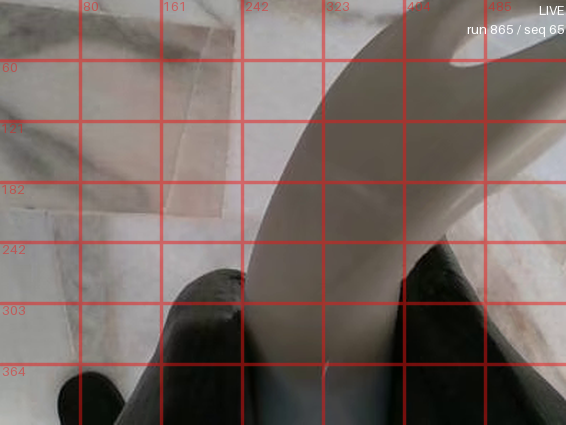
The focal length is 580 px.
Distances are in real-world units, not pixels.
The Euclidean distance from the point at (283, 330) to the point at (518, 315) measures 76 centimetres.
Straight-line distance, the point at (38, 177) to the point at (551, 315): 67 centimetres.
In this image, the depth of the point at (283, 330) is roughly 7 centimetres.
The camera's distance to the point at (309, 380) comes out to 7 centimetres.
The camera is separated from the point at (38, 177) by 67 centimetres.
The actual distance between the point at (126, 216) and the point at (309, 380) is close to 64 centimetres.
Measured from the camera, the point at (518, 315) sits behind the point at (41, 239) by 10 centimetres.
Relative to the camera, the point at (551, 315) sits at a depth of 77 centimetres.
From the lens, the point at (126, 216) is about 68 centimetres away.
